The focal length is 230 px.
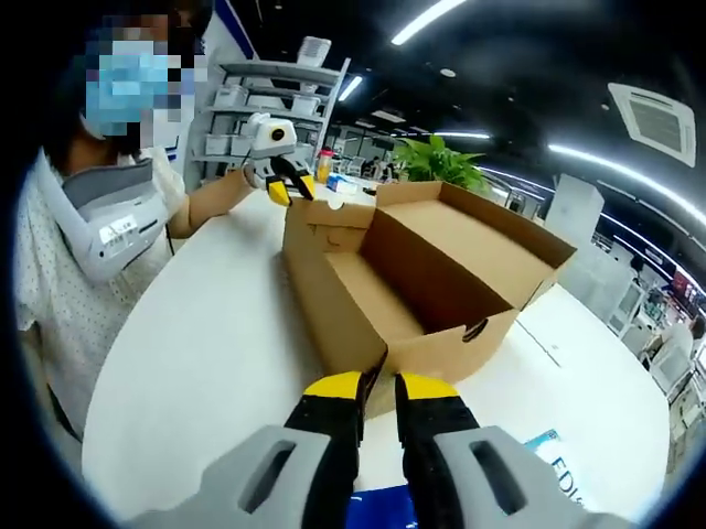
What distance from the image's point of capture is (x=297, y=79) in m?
2.022

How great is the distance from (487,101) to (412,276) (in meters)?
4.026

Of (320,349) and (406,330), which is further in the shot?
(406,330)

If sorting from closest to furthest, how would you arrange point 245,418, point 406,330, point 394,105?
1. point 245,418
2. point 406,330
3. point 394,105

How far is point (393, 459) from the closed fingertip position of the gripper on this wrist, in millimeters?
86

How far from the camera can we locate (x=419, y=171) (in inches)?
29.78

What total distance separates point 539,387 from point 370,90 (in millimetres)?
5370

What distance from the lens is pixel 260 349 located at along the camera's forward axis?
18.7cm

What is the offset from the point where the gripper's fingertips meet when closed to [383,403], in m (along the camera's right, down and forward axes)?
(-0.004, 0.038, 0.014)

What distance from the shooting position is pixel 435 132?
4.794 m

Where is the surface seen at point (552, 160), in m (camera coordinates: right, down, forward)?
(3.704, -2.241, 3.305)

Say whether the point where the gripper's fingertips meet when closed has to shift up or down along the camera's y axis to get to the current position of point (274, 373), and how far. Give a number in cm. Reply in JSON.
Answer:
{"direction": "down", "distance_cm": 3.3}

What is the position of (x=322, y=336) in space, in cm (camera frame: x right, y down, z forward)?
(-4.1, 5.7, 18.5)

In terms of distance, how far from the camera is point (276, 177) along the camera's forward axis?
0.312m

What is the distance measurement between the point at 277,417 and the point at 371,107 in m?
5.995

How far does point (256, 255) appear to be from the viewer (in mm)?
329

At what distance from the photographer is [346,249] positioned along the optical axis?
397 millimetres

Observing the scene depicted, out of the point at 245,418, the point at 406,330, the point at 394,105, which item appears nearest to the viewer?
the point at 245,418

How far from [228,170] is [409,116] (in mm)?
4100

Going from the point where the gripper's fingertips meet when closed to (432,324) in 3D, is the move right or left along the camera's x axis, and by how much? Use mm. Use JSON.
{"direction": "right", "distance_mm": 61}

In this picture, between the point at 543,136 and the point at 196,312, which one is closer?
the point at 196,312

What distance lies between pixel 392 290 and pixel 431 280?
0.231ft

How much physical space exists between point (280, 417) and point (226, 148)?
2.904 metres

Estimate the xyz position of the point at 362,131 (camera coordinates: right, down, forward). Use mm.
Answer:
(-247, -3418, 5051)

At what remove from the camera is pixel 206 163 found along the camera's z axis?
223.5 cm

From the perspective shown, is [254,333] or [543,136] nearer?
[254,333]

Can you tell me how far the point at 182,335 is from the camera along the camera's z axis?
158 mm
